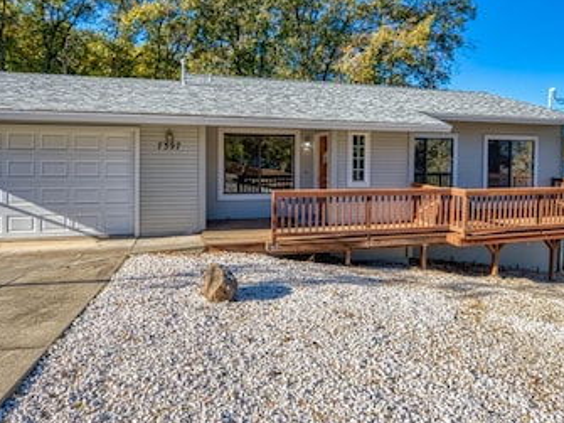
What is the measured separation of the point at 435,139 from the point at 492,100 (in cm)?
309

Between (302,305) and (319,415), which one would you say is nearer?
(319,415)

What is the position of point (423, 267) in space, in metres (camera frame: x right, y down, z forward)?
(2.78, 1.03, 8.53)

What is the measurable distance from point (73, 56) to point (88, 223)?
1486 cm

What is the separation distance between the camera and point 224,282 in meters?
5.36

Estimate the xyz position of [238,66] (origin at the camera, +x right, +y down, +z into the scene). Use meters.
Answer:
(-2.19, -7.31, 20.48)

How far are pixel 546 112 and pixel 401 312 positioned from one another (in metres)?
8.73

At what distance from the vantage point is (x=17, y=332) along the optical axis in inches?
171

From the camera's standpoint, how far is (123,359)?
3.91 metres

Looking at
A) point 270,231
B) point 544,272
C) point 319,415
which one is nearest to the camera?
point 319,415

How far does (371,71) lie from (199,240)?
46.7ft

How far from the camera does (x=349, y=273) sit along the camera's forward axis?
23.8 feet

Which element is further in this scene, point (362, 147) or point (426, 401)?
point (362, 147)

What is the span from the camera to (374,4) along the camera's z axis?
19.9 m

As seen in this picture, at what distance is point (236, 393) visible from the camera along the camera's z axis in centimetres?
349

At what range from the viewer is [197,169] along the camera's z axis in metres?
8.74

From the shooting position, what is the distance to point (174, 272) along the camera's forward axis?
6465 millimetres

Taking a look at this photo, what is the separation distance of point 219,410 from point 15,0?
2119 cm

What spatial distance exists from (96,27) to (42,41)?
246 cm

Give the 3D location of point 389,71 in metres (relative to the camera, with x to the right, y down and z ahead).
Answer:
(5.24, -6.91, 20.05)

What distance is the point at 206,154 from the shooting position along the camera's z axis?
9371 mm

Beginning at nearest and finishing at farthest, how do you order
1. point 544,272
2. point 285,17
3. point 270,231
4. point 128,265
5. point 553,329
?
point 553,329 → point 128,265 → point 270,231 → point 544,272 → point 285,17

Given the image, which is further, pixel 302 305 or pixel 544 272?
pixel 544 272
